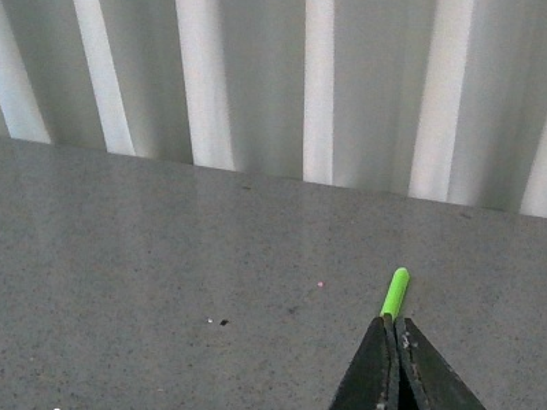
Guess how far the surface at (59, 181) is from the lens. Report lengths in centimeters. It's 74.9 centimetres away.
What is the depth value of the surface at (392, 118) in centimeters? It's roughly 68.8 centimetres from the lens.
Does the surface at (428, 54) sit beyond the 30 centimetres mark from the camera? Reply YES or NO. YES.
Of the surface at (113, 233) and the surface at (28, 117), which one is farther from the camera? My answer is the surface at (28, 117).
